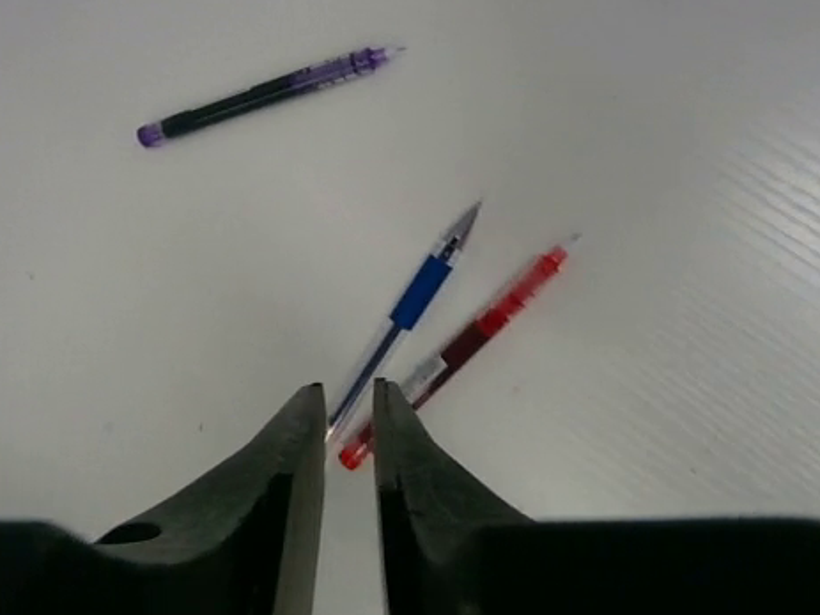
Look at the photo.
| estimated depth of the blue pen (m) | 0.265 |
| the blue pen side relative to gripper (left/right) | right |
